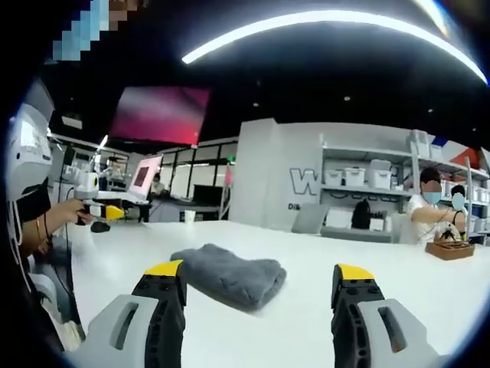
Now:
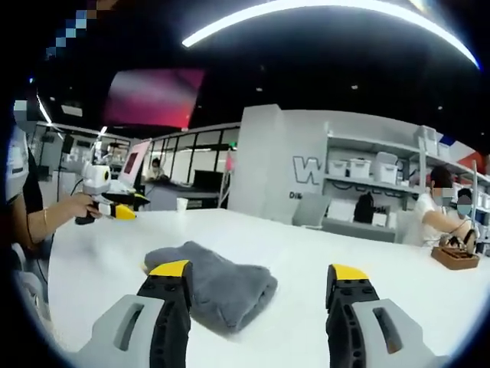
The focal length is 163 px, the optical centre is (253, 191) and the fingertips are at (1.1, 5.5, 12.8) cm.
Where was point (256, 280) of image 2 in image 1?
[270, 269]
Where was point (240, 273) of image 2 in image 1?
[256, 264]
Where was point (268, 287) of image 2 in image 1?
[279, 276]
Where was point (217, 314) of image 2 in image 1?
[243, 293]
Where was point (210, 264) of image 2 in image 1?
[228, 260]
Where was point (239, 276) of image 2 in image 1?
[256, 266]
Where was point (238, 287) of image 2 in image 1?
[256, 274]
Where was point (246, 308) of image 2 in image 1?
[265, 288]
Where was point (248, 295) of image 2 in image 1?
[265, 280]
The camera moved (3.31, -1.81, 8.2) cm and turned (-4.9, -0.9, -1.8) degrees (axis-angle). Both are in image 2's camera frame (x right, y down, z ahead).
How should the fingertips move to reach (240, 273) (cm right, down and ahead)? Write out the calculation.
Match in image 1: (256, 264)
Lens distortion: small
With the camera's turn undone = (256, 264) rotated by (4.9, 0.9, 1.8) degrees = (256, 248)
Shift in y = 248 − 273 = -25 px
Pixels from centre = 248 − 191 = 57 px
Depth = (focal length × move down − pixels from centre × move ahead) ÷ shift = (163 × (-1.81) − 57 × 8.2) ÷ (-25) = (-295.03 − 467.4) ÷ (-25) = -762.43 ÷ (-25) = 30.5 cm
Right of the camera ≈ -2.8 cm
Down from the camera ≈ 16.9 cm
Offset = (right, down, depth) − fingertips = (-2.8, 16.9, 30.5) − (1.1, 5.5, 12.8) = (-3.9, 11.4, 17.7) cm
If I closed now, would that point be between the fingertips? no
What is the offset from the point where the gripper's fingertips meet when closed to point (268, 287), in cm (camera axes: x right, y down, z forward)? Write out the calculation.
Match in image 1: (279, 276)
Lens distortion: too large to triangulate
Estimated depth ≈ 28.8 cm
Right of the camera ≈ 3.0 cm
Down from the camera ≈ 19.6 cm
Offset = (right, down, depth) − fingertips = (3.0, 19.6, 28.8) − (1.1, 5.5, 12.8) = (1.9, 14.1, 16.0) cm
If I closed now, would that point be between the fingertips? no
